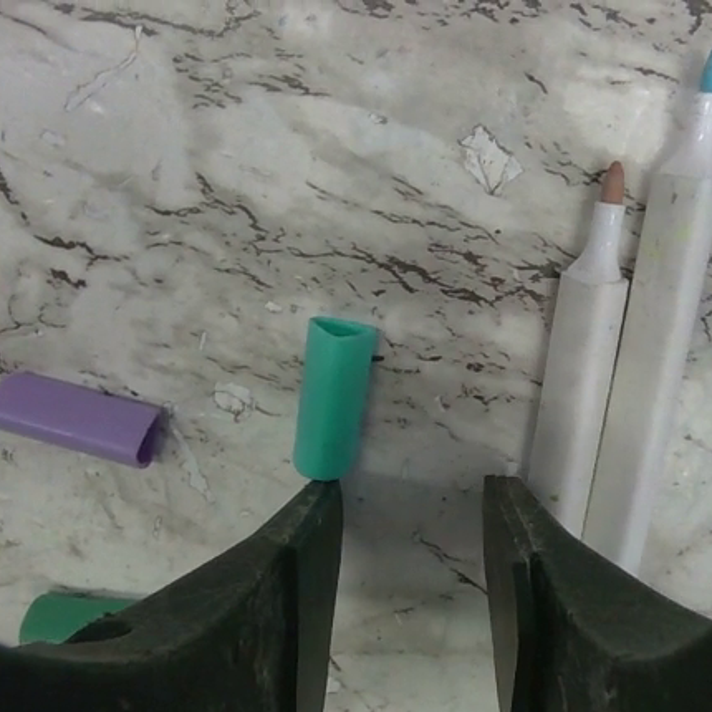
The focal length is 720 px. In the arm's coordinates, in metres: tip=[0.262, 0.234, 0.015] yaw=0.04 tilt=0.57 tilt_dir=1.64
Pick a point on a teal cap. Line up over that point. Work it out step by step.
Teal cap: pixel (341, 340)
Where the gripper would land: (415, 485)
Error right in the picture ≈ -0.013 m
Error up in the picture ≈ 0.034 m
Picture right, in the arm's axes = (cos(yaw), sin(yaw)) = (cos(0.04), sin(0.04)) = (0.999, 0.040)
Picture up, in the arm's axes = (-sin(yaw), cos(yaw)) = (-0.040, 0.999)
Move = error right × picture right + error up × picture up = -0.013 × (0.999, 0.040) + 0.034 × (-0.040, 0.999) = (-0.014, 0.033) m
Target = tip + move = (0.262, 0.234) + (-0.014, 0.033) = (0.248, 0.267) m
Length of the move = √((-0.014)² + 0.033²) = 0.036 m
Lined up before moving (within 0.02 m)? 0.036 ≥ 0.02, so no
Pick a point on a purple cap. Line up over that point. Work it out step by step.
Purple cap: pixel (45, 409)
Where the gripper would land: (415, 485)
Error right in the picture ≈ -0.071 m
Error up in the picture ≈ 0.020 m
Picture right, in the arm's axes = (cos(yaw), sin(yaw)) = (cos(0.04), sin(0.04)) = (0.999, 0.040)
Picture up, in the arm's axes = (-sin(yaw), cos(yaw)) = (-0.040, 0.999)
Move = error right × picture right + error up × picture up = -0.071 × (0.999, 0.040) + 0.020 × (-0.040, 0.999) = (-0.072, 0.017) m
Target = tip + move = (0.262, 0.234) + (-0.072, 0.017) = (0.190, 0.251) m
Length of the move = √((-0.072)² + 0.017²) = 0.074 m
Lined up before moving (within 0.02 m)? 0.074 ≥ 0.02, so no
